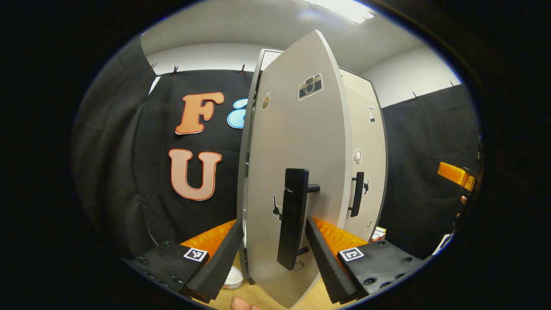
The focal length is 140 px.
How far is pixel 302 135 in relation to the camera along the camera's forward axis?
19.6 centimetres

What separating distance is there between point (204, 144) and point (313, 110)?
26.32 inches

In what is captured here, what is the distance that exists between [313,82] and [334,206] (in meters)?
0.20

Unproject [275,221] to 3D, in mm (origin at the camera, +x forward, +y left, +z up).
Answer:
(222, 0, -133)

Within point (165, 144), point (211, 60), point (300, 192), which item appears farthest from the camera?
point (211, 60)

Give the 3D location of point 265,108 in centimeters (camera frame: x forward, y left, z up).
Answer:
(30.6, 2.4, 12.7)

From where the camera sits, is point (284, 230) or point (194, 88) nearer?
point (284, 230)

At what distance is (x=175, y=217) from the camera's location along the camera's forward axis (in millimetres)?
591

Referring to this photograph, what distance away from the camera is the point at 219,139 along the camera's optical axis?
0.71 metres

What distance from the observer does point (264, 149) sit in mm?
282

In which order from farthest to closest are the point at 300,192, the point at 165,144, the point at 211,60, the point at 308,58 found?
the point at 211,60 → the point at 165,144 → the point at 308,58 → the point at 300,192

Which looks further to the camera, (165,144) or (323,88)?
(165,144)

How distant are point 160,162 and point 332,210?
2.844 feet

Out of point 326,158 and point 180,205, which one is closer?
point 326,158

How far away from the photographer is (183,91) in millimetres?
649

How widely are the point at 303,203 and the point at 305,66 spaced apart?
25.4 cm

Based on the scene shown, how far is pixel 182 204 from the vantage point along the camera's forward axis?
0.62 m

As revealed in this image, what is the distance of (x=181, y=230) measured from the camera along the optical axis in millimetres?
593

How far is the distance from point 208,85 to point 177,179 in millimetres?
689

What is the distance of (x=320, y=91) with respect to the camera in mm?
172

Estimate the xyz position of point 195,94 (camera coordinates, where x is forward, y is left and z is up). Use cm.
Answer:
(67.6, 49.9, 43.2)

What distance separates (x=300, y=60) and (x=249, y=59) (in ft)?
5.66

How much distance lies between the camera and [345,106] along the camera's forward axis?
14.3cm
